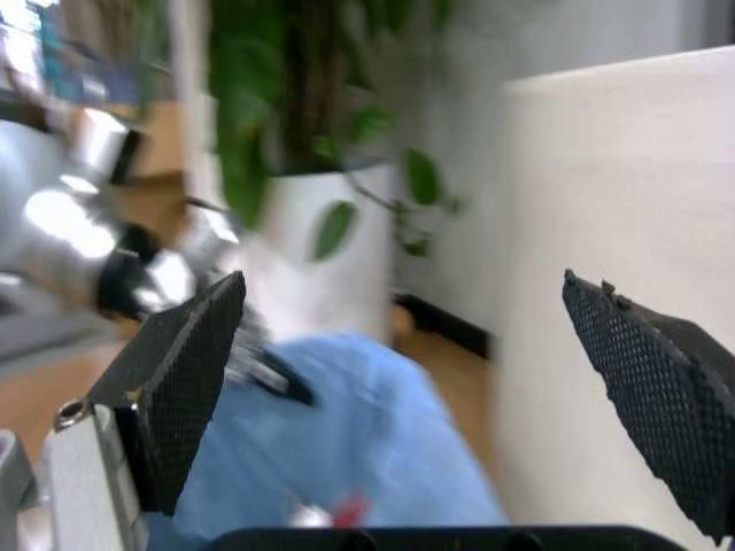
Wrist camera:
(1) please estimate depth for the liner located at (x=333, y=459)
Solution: ~0.338 meters.
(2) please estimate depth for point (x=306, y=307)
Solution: ~0.804 meters.
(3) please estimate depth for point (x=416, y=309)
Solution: ~1.205 meters.
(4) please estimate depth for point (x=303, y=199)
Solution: ~0.729 meters.
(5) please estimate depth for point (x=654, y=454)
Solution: ~0.086 meters.
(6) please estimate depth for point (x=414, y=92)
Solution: ~1.060 meters.
